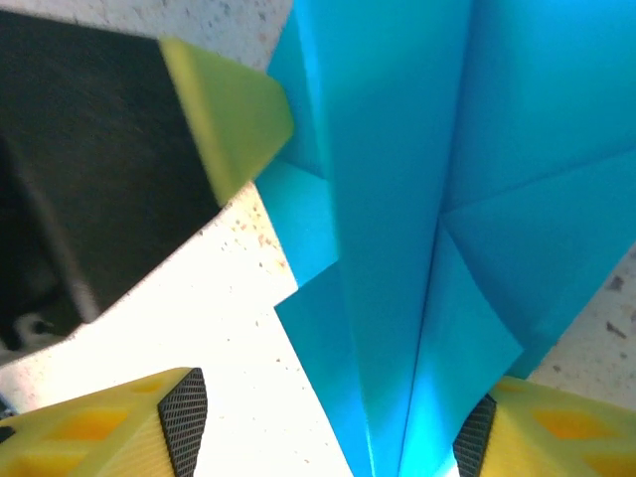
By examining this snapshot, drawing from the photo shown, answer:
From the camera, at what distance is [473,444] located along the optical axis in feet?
0.255

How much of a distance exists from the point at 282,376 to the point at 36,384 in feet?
0.865

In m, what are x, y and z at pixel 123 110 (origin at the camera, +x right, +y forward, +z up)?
(-0.037, 0.073, 0.025)

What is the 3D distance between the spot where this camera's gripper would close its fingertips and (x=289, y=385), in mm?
52

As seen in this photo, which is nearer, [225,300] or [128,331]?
[225,300]

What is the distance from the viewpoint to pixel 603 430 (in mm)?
62

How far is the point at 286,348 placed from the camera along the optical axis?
139 mm

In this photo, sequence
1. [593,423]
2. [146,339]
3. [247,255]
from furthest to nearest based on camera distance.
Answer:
[146,339] > [247,255] > [593,423]

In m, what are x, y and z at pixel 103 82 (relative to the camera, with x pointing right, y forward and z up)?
(-0.040, 0.071, 0.029)

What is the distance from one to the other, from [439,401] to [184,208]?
2.83 inches

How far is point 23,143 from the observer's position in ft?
0.219

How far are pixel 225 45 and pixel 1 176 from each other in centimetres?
8.9

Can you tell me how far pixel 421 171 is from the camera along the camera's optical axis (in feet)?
0.265

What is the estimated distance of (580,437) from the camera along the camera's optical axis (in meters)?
0.062

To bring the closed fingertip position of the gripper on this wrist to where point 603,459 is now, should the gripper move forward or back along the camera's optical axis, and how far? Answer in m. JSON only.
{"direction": "back", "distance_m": 0.036}

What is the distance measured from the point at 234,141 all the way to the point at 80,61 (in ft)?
0.101

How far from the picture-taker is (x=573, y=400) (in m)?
0.071

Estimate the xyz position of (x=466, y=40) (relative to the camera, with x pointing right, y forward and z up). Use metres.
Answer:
(0.029, 0.077, 0.040)

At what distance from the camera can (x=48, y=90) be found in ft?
0.221

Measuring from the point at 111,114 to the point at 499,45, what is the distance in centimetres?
7.6

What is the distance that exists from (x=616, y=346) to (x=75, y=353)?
0.278 metres

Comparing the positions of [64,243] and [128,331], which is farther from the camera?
[128,331]

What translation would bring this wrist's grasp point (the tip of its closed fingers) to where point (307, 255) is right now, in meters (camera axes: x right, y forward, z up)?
(-0.005, 0.022, 0.031)

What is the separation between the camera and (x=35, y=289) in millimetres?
78

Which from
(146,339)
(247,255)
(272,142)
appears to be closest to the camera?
(272,142)

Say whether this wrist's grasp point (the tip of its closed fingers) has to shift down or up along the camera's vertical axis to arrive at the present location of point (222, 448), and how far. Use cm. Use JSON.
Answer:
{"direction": "down", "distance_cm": 5.6}

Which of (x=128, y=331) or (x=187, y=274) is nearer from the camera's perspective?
(x=187, y=274)
